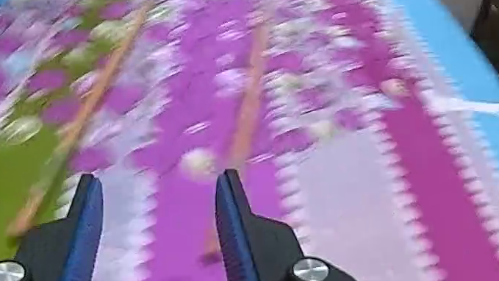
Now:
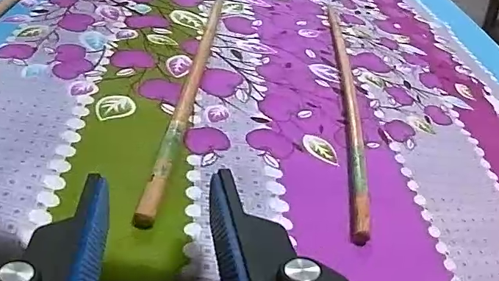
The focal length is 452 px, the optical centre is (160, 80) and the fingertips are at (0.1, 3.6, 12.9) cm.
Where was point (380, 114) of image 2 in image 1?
[281, 122]
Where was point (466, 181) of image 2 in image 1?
[363, 193]
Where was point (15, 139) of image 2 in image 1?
out of view
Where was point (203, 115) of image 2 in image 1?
[96, 134]
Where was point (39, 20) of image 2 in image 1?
out of view
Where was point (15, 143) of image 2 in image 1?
out of view
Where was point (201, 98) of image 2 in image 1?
[99, 117]
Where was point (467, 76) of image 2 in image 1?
[406, 68]
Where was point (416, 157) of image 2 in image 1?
[310, 169]
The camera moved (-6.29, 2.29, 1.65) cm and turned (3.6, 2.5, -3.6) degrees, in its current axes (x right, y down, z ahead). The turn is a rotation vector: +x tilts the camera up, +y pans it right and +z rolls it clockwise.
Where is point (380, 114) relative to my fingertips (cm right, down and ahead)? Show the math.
In image 1: (281, 122)
Lens distortion: too large to triangulate
Depth ≈ 21.7 cm
Right of the camera ≈ 11.5 cm
Down from the camera ≈ 1.8 cm
Offset = (right, down, depth) - fingertips = (11.5, 1.8, 21.7) - (0.1, 3.6, 12.9) = (11.4, -1.8, 8.8) cm
Between the fingers? no
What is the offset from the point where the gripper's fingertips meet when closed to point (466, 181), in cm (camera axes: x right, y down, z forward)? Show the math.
In image 1: (363, 193)
Lens distortion: too large to triangulate
Depth ≈ 17.4 cm
Right of the camera ≈ 14.5 cm
Down from the camera ≈ 4.8 cm
Offset = (right, down, depth) - fingertips = (14.5, 4.8, 17.4) - (0.1, 3.6, 12.9) = (14.4, 1.2, 4.5) cm
Between the fingers? no
